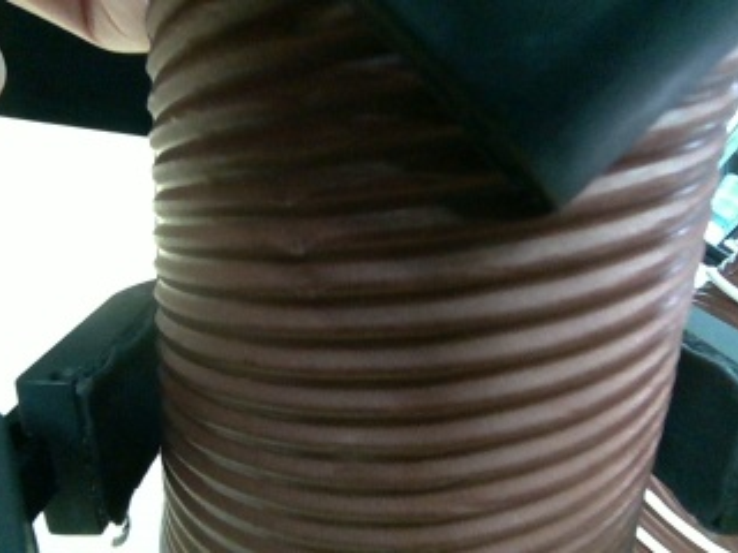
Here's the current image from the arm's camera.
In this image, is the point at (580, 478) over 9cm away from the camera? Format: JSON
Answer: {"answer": false}
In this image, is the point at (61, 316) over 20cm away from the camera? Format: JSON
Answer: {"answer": true}
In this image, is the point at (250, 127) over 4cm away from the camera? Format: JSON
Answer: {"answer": true}
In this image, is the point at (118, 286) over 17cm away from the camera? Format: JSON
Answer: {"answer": true}
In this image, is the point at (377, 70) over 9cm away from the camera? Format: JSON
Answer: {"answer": false}
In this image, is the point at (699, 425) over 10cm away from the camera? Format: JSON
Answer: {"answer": false}
